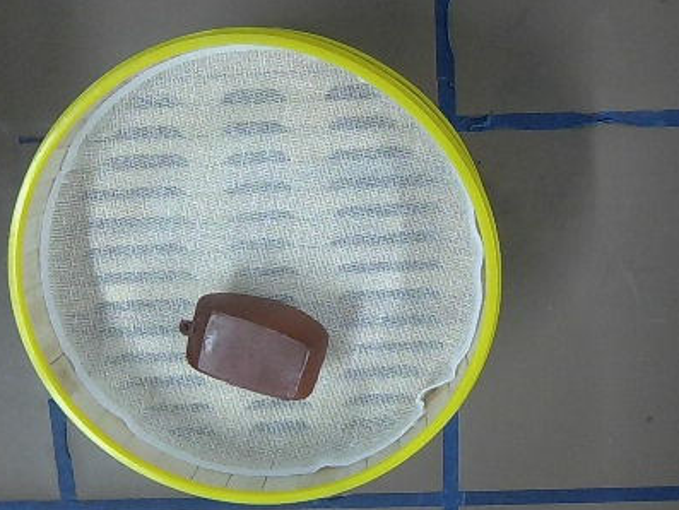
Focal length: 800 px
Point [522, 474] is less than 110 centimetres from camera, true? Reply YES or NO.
YES

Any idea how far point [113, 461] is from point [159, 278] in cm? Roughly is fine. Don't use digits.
Eighteen centimetres

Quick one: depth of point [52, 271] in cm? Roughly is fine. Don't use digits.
Forty centimetres

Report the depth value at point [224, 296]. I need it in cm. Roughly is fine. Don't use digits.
Thirty-nine centimetres

